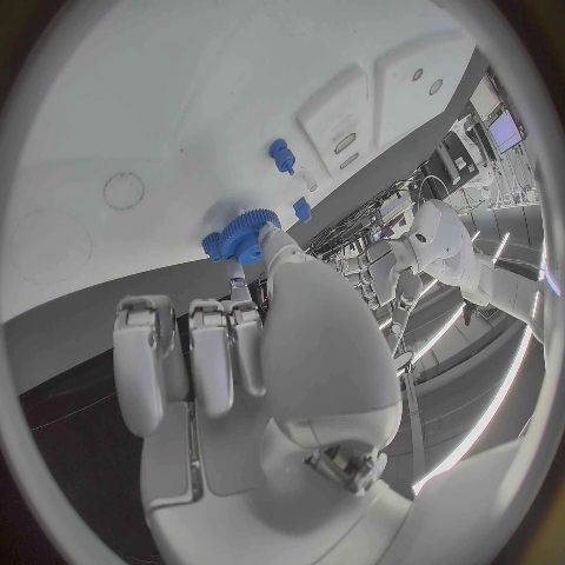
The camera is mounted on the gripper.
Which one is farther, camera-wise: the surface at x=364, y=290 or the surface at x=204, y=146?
The surface at x=364, y=290.

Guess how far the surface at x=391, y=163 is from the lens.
9.6 inches.

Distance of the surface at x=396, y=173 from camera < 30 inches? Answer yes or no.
Yes.

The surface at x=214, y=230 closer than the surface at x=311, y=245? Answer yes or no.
Yes.

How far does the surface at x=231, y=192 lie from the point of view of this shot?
4.6 inches.

